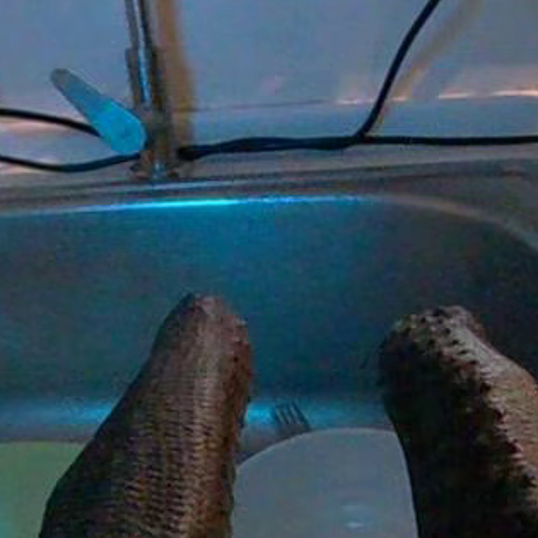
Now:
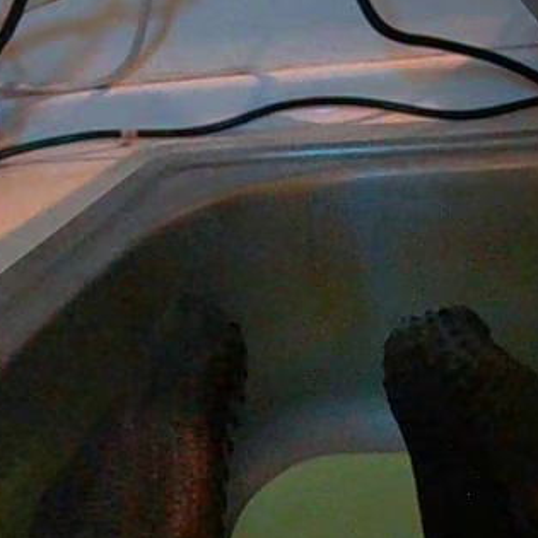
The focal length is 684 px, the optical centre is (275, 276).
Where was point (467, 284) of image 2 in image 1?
[43, 306]
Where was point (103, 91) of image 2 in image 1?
out of view
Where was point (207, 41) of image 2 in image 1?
out of view
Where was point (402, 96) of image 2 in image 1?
[24, 153]
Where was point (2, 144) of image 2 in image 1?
out of view
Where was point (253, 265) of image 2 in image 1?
out of view
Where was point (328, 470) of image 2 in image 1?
out of view
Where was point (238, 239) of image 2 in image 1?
out of view
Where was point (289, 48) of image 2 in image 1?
out of view
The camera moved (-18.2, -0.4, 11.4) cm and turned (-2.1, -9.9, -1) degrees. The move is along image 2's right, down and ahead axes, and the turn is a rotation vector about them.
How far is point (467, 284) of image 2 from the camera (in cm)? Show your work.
Match in image 1: (43, 306)
Lens distortion: small
With the camera's turn undone = (43, 306) rotated by (2.1, 9.9, 1) degrees = (169, 277)
Shift in x = 169 - 467 = -298 px
Pixels from centre = 169 - 275 = -106 px
Depth = (focal length · move right - pixels from centre · move ahead) / shift = (684 · (-18.2) - (-106) · 11.4) / (-298) = (-12448.8 - (-1208.4)) / (-298) = -11240.4 / (-298) = 37.7 cm
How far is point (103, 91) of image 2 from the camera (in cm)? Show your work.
Match in image 1: out of view, so can't triangulate
Depth by eye ≈ 47.7 cm
